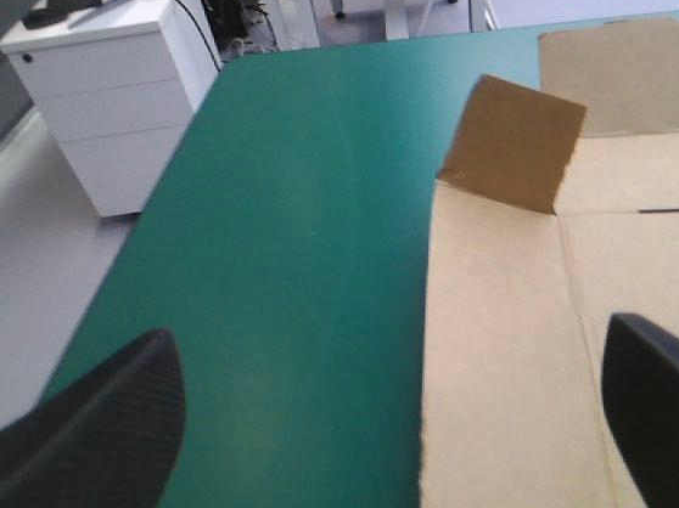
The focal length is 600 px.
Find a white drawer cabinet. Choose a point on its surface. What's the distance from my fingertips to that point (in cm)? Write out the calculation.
Where the fingertips would meet: at (393, 365), depth ≈ 12.0 cm
White drawer cabinet: at (108, 92), depth ≈ 160.2 cm
Forward = object depth − fingertip depth = 160.2 − 12.0 = 148.2 cm
Right of the fingertips ≈ -73.1 cm
Down from the fingertips ≈ -33.5 cm
Total distance = √(forward² + right² + down²) = √(148.2² + (-73.1)² + (-33.5)²) = 168.6 cm
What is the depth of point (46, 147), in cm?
239.7
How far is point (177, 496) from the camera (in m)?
0.342
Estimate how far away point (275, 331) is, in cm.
42.1
